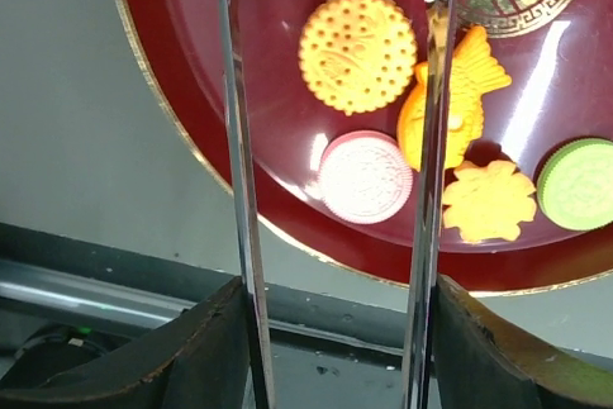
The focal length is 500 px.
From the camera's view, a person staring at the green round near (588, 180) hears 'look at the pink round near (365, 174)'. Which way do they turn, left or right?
Left.
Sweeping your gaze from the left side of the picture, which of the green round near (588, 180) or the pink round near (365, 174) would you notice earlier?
The pink round.
